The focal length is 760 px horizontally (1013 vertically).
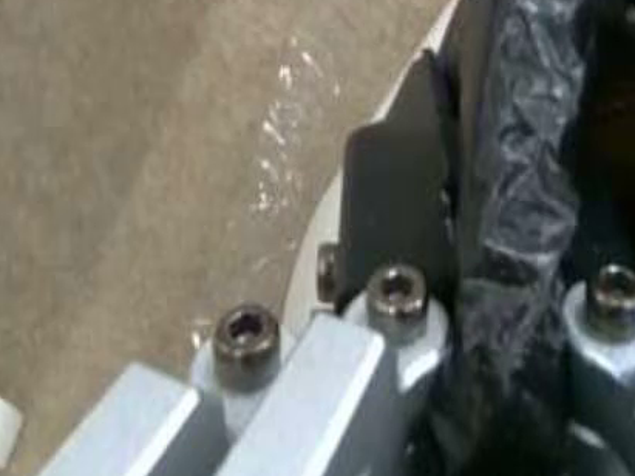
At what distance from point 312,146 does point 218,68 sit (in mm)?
83

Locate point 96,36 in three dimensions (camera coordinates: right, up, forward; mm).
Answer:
(-160, 111, 558)

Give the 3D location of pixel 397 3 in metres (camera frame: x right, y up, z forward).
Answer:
(0.065, 0.142, 0.598)

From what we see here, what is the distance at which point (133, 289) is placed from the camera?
50.5 centimetres

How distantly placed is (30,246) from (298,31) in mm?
220

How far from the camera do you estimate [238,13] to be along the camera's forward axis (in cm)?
57.7

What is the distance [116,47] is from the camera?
0.56 meters

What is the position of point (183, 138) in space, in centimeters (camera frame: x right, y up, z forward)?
(-9.4, 5.4, 54.1)

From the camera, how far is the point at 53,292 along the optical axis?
0.50 metres

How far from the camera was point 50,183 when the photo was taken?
1.713 ft

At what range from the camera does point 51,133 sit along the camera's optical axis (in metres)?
0.53

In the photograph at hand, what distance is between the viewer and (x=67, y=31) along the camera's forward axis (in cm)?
55.8

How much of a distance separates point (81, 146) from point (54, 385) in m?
0.12

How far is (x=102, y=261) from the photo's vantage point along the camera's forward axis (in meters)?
0.51

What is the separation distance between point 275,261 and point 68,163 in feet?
0.49

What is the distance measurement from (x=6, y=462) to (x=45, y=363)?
0.05 m

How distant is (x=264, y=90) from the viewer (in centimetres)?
55.9
